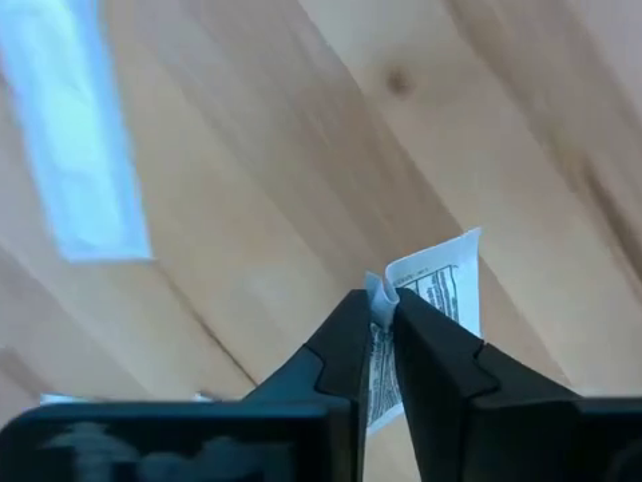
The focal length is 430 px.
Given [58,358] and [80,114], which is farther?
[58,358]

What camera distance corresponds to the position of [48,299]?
0.540 ft

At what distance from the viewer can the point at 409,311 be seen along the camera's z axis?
0.299 feet

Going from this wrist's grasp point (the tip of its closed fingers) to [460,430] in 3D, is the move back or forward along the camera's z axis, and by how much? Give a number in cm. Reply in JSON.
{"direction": "back", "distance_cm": 4.5}

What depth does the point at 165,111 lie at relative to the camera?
136 millimetres

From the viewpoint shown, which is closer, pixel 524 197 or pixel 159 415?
pixel 159 415

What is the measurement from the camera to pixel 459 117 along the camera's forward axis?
0.12 meters

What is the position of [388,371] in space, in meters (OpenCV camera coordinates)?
(0.016, 0.031, 0.104)

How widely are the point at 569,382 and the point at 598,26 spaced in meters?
0.11

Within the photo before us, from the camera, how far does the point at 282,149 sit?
134 mm

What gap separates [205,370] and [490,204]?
0.12 metres

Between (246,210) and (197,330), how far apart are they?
5.0 cm

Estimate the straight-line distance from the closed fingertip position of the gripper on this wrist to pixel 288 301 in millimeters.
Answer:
51

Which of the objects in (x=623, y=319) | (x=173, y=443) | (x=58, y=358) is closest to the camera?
(x=173, y=443)

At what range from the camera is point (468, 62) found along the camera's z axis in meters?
0.12

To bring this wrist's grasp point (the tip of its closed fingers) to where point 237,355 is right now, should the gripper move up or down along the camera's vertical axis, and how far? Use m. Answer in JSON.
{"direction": "down", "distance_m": 0.024}

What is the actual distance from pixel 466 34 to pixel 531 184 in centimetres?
4.7

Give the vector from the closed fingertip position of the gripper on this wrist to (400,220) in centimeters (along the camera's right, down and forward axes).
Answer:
(0.8, -2.4, 2.7)

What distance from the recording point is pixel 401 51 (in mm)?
120

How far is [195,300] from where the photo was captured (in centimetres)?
15.6

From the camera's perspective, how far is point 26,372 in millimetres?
177

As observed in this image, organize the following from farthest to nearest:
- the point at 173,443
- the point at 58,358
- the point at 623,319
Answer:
the point at 58,358 > the point at 623,319 > the point at 173,443

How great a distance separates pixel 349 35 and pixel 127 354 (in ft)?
0.45

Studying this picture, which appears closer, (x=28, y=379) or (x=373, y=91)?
(x=373, y=91)

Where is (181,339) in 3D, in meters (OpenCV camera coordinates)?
(-0.051, 0.036, 0.162)

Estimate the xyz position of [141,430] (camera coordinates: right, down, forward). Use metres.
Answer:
(-0.014, 0.014, 0.034)

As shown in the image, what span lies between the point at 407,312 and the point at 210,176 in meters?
0.08
